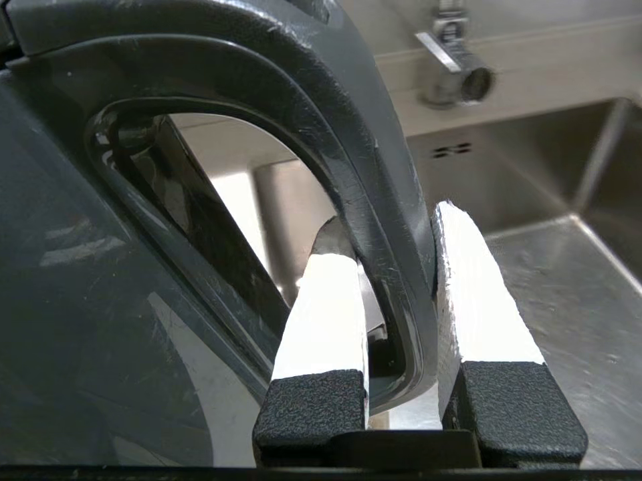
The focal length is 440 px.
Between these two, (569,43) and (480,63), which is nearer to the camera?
(480,63)

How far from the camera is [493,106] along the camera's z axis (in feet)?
1.766

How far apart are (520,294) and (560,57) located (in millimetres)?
336

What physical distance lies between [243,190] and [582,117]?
0.447m

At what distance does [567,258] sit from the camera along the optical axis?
25.00 inches

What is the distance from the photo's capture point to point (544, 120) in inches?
21.34

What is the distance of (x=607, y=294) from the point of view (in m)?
0.582

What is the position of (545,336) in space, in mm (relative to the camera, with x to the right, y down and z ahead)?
(298, 128, 555)

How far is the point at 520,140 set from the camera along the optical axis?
1.826 ft

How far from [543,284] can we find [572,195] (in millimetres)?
158

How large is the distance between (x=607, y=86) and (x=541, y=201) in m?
0.179

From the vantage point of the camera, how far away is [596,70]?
0.567 meters

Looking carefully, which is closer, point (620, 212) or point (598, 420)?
point (598, 420)

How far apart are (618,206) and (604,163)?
66 millimetres

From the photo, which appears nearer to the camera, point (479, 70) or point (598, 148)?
point (479, 70)

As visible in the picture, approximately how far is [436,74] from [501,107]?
99 mm

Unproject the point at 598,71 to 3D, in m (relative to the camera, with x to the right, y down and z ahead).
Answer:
(0.379, -0.232, 0.566)

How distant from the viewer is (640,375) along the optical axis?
499 mm

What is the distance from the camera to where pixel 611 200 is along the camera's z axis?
0.608 metres

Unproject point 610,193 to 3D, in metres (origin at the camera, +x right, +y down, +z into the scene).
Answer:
(0.427, -0.070, 0.608)

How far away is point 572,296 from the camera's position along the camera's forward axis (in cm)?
58.9
